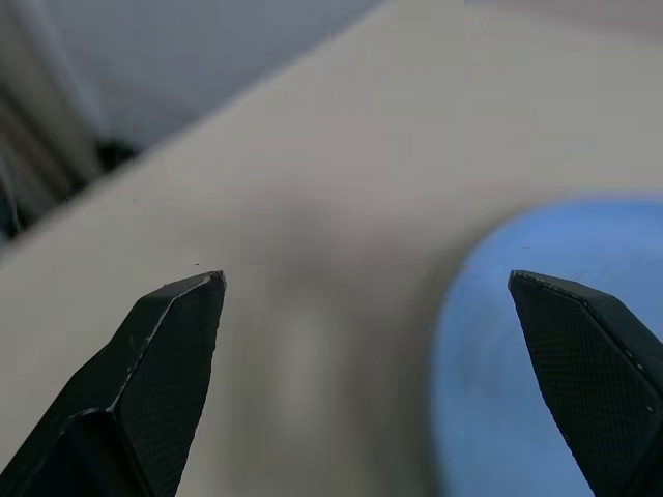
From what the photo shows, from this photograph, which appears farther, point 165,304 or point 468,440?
point 468,440

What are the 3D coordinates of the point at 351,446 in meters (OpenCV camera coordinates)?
(0.006, 0.061, 0.125)

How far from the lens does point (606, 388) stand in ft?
0.22

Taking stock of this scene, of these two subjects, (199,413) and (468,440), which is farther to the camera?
(468,440)

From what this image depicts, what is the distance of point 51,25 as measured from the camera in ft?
2.66

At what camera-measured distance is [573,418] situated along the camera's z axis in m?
0.07

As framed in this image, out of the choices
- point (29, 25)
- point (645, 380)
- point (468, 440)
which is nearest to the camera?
point (645, 380)

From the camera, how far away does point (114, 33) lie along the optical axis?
81.2 centimetres

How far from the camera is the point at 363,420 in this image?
13.1cm

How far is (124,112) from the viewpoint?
87.3 cm

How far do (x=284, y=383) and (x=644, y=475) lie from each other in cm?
10.0

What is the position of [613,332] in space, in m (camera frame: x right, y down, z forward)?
(0.047, 0.014, 0.068)

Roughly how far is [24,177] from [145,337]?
935mm

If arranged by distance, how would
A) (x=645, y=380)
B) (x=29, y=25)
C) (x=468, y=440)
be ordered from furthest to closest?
(x=29, y=25), (x=468, y=440), (x=645, y=380)

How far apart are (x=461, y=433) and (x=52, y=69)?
3.392ft

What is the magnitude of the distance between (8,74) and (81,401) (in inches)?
41.80

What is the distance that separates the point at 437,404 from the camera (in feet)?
0.41

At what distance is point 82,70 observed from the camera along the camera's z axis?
2.778 feet

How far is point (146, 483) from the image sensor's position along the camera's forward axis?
61 mm

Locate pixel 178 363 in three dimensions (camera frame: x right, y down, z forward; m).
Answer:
(-0.028, 0.021, 0.074)

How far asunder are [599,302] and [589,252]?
0.411 feet
